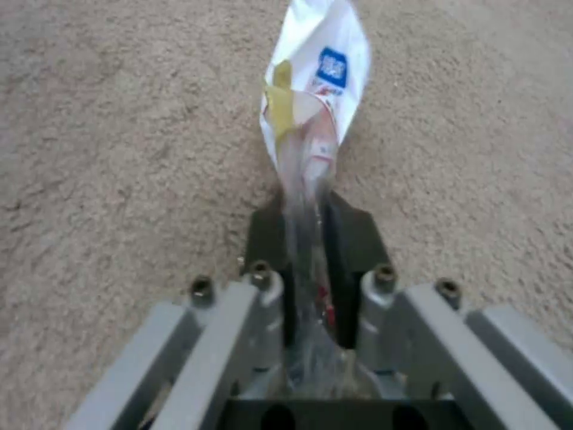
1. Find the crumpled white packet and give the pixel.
<316, 78>
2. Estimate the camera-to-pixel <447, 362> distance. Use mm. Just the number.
61
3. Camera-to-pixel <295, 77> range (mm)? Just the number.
136
